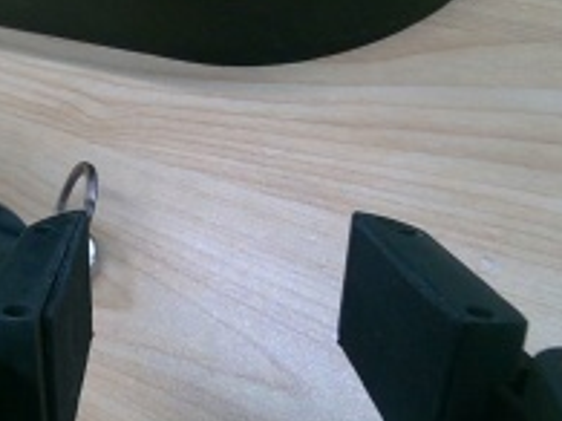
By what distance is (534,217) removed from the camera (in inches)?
6.40

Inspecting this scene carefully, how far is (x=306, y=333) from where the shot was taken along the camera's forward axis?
14.7 cm

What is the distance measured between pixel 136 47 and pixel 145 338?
0.411 ft

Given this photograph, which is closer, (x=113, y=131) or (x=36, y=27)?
(x=113, y=131)

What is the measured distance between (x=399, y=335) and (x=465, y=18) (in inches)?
6.35

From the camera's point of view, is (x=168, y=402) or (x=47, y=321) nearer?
(x=47, y=321)

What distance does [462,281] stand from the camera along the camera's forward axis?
82mm

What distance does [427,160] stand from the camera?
17.9 centimetres

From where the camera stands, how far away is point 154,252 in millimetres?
168

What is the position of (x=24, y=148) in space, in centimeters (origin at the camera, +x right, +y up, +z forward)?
(-8.9, 2.2, 20.7)

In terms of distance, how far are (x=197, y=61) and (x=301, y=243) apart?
92 millimetres

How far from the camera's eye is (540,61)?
0.659 ft

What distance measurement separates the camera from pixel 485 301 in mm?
78

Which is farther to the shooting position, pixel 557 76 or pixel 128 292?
pixel 557 76

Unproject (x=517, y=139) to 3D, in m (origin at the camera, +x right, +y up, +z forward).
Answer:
(0.061, 0.018, 0.181)

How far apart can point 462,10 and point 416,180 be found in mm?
79

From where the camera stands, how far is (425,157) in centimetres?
18.1
